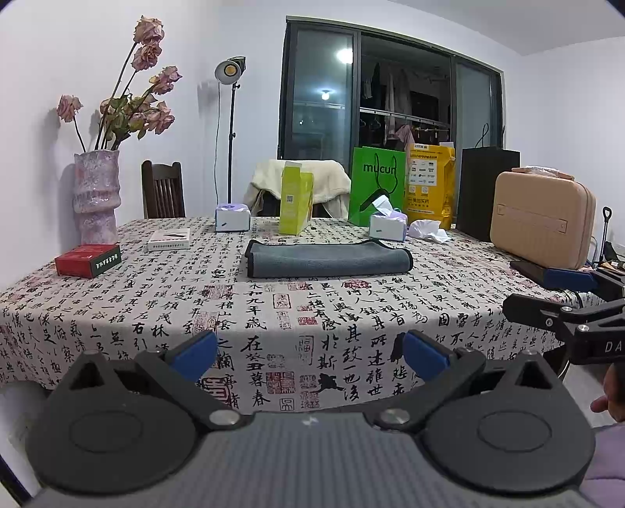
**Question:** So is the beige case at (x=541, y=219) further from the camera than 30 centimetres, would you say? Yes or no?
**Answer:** yes

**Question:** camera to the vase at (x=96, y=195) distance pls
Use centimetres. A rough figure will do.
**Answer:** 54 centimetres

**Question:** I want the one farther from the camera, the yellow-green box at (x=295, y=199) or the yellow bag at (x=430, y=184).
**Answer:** the yellow bag

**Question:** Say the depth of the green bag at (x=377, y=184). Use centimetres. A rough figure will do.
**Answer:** 94 centimetres

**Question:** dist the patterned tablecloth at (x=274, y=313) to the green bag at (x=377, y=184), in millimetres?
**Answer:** 724 millimetres

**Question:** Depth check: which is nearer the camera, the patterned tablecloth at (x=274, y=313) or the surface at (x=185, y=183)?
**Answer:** the patterned tablecloth at (x=274, y=313)

